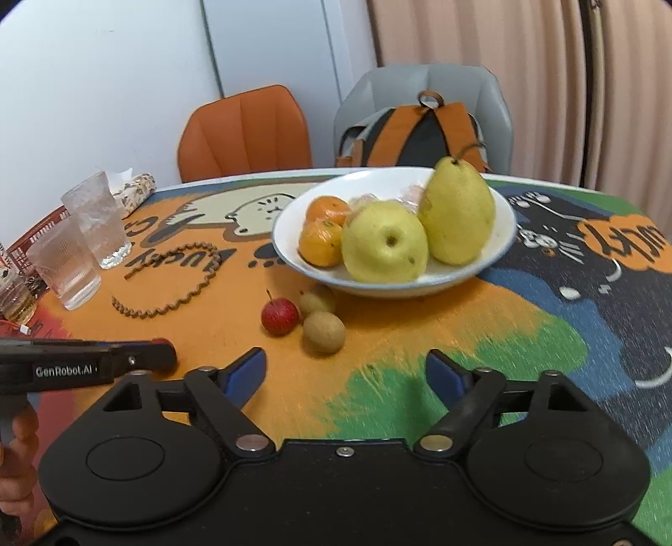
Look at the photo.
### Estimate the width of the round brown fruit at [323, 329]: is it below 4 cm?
yes

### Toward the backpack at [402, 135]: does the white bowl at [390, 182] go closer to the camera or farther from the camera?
farther

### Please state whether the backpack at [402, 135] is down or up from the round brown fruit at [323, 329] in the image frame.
up

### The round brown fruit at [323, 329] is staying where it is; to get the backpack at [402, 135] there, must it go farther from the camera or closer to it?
closer

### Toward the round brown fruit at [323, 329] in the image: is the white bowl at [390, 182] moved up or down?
down

